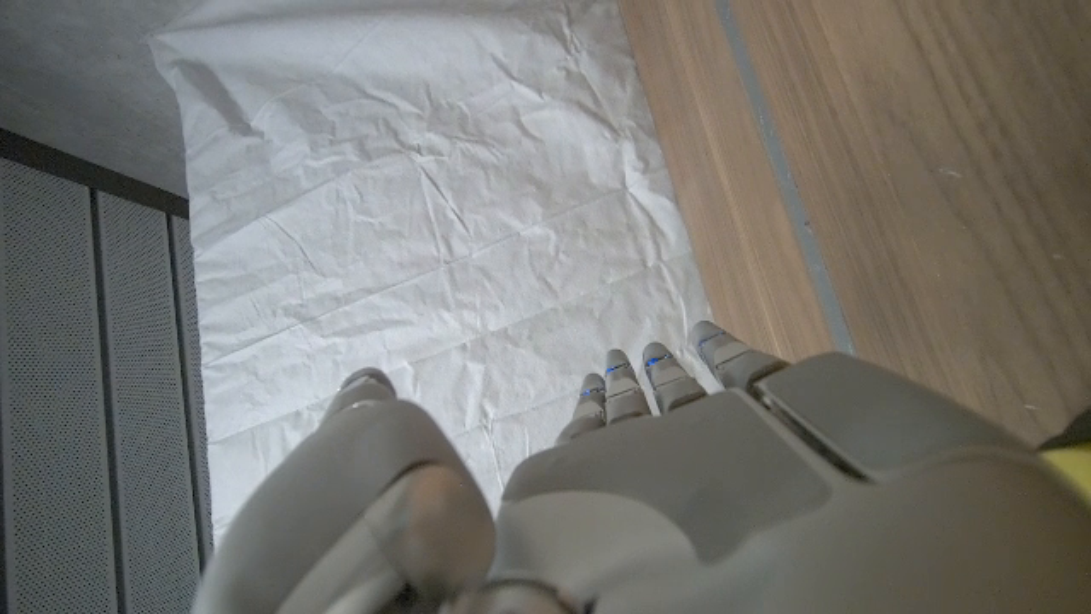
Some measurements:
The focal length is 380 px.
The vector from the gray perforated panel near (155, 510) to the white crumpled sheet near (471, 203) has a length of 1.313 metres.
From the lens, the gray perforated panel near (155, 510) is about 1.093 metres away.
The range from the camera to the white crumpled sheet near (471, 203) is 0.590 metres.
